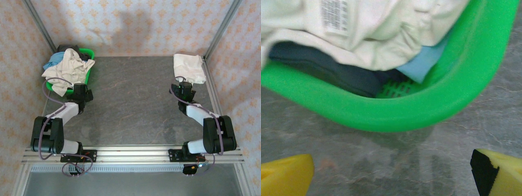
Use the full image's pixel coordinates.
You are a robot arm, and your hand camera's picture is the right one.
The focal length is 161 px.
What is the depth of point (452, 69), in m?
0.088
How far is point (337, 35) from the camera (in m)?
0.126
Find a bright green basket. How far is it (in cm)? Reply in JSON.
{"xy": [395, 116], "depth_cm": 7.5}
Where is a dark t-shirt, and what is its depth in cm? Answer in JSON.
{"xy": [334, 72], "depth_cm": 10.0}
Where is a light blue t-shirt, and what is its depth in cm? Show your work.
Pixel: (423, 60)
Opposite edges: (422, 46), (435, 63)
Span in the image = sqrt((435 - 422)^2 + (63 - 46)^2) = 21 px
Actual span: about 2.4 cm
Depth = focal length * actual span / span in the image = 161 * 2.4 / 21 = 18.4 cm
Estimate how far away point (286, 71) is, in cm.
9.3
